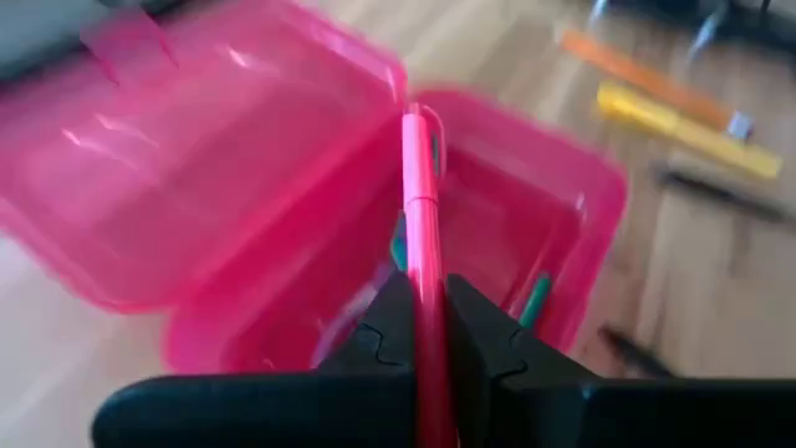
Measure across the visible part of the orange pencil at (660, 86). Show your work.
True size ≈ 17.0 cm
Opposite edges: (562, 37), (750, 131)
Size in pixels = √((750 - 562)² + (131 - 37)²) = 210 px
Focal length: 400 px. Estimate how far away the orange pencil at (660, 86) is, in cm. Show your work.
Distance = focal length × true size / size in pixels = 400 × 17.0 / 210 = 32.4 cm
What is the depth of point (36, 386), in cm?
16.9
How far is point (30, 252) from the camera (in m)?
0.202
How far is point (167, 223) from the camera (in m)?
0.219
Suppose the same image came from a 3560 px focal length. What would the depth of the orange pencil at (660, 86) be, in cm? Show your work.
Distance = focal length × true size / size in pixels = 3560 × 17.0 / 210 = 288.2 cm
